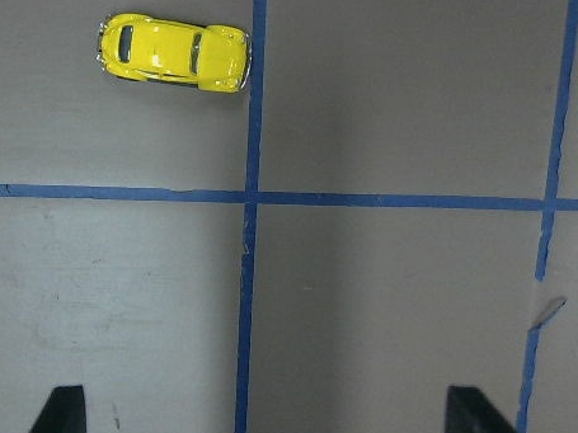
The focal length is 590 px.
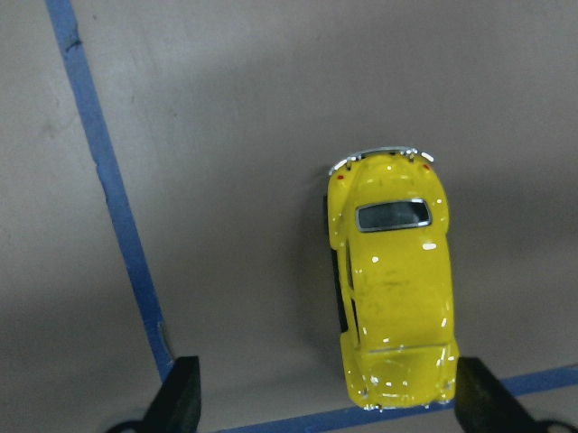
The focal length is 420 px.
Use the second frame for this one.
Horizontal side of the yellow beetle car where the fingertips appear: left
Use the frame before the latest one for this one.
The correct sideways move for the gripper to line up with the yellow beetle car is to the left.
